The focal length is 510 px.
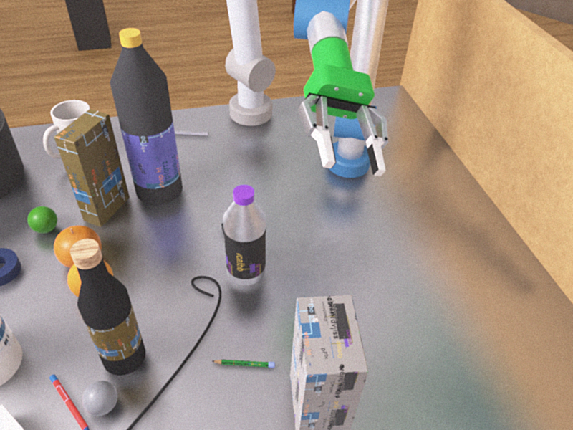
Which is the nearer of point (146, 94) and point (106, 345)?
point (106, 345)

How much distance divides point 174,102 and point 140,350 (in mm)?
2050

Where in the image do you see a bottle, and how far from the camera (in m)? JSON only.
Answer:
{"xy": [245, 238], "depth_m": 0.738}

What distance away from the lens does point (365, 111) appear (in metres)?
0.636

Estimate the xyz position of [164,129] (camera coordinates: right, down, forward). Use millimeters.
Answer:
(-203, -142, 842)

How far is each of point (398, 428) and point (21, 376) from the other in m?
0.514

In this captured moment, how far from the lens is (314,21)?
68.9 cm

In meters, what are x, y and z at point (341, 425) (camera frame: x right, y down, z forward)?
(0.066, 0.252, 0.607)

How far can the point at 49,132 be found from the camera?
3.086ft

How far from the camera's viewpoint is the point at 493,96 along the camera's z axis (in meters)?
0.929

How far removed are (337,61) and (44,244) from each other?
578 millimetres

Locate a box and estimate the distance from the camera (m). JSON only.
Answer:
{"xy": [326, 363], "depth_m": 0.521}

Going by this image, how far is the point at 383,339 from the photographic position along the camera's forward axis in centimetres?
75.6

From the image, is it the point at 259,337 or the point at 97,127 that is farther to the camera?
the point at 97,127

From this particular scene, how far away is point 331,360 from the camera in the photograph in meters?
0.523

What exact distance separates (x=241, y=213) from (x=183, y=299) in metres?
0.180

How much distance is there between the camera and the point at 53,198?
0.941m

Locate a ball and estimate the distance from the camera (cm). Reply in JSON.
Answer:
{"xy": [42, 219], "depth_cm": 85.0}

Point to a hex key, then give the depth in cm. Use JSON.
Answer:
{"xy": [191, 132], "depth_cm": 108.9}

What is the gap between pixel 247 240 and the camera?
0.742 meters
